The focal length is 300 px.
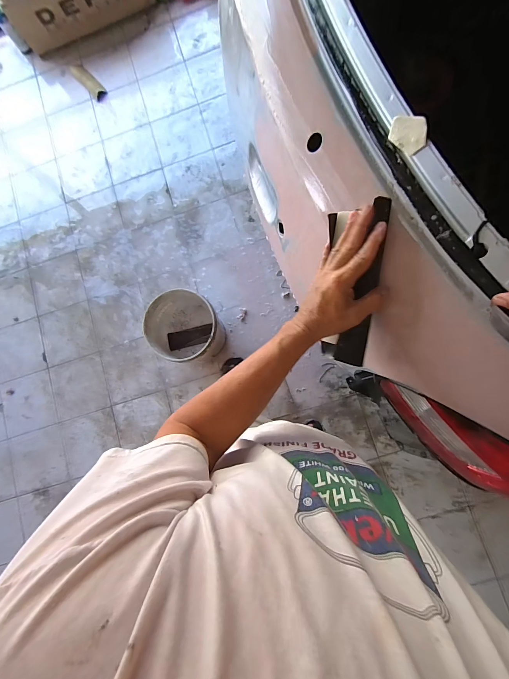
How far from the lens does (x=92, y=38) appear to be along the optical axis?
1.89m

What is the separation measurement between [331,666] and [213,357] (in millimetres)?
1364

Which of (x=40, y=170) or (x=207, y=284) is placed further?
(x=40, y=170)

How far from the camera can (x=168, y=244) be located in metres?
1.62

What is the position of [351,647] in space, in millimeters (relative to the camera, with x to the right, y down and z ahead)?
(53, 169, 156)

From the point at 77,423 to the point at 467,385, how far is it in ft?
5.55

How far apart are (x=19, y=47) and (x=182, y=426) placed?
2705 mm

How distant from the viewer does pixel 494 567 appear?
1205 mm

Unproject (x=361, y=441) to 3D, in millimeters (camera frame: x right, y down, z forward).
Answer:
(494, 476, 1349)

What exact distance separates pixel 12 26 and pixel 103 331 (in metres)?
1.81

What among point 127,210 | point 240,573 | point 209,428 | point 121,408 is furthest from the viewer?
point 127,210

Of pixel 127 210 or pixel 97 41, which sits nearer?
pixel 127 210

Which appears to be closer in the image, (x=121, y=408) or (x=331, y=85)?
(x=331, y=85)

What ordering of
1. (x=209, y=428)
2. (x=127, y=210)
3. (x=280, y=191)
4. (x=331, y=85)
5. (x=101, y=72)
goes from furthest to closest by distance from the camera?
(x=101, y=72) → (x=127, y=210) → (x=280, y=191) → (x=331, y=85) → (x=209, y=428)

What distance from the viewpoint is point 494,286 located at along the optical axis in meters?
0.36

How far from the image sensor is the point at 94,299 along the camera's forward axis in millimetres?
1618

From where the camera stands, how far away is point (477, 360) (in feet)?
1.29

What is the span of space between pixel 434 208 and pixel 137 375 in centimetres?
146.1

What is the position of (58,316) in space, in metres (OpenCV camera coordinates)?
(-1.085, -0.122, 1.656)

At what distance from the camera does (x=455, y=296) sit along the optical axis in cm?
38.4

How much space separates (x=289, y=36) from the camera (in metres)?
0.47

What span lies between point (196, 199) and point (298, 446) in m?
1.58

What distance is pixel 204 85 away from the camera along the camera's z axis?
5.652ft
